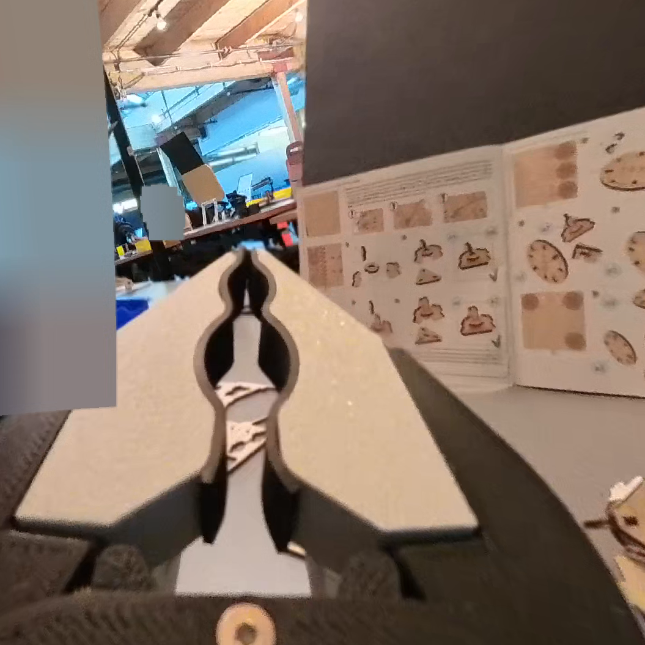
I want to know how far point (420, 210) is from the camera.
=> Depth: 39.3 cm.
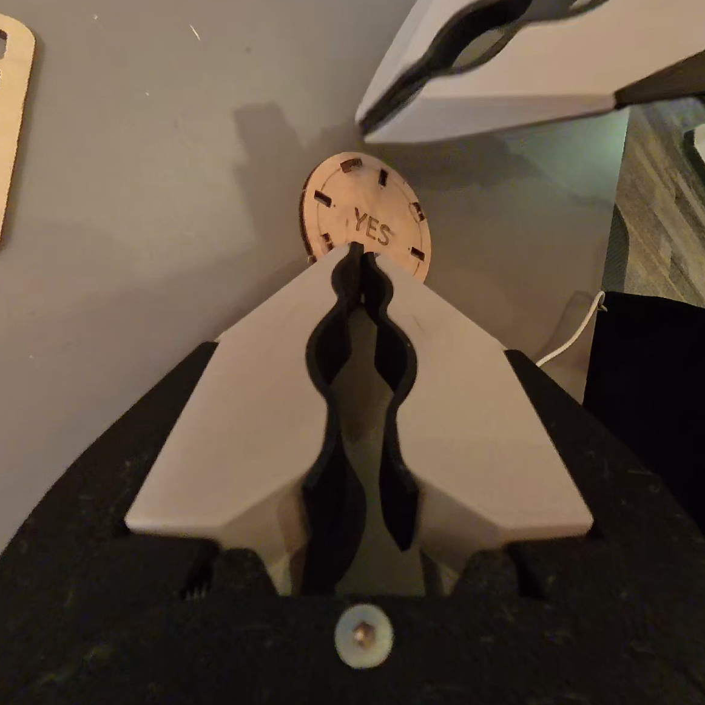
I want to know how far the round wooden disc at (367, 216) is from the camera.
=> Depth: 15.7 cm.
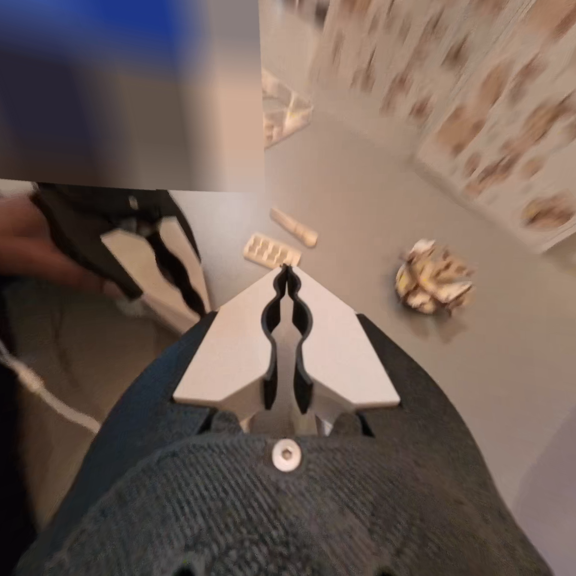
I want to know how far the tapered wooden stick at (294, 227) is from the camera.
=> Depth: 25.3 cm.
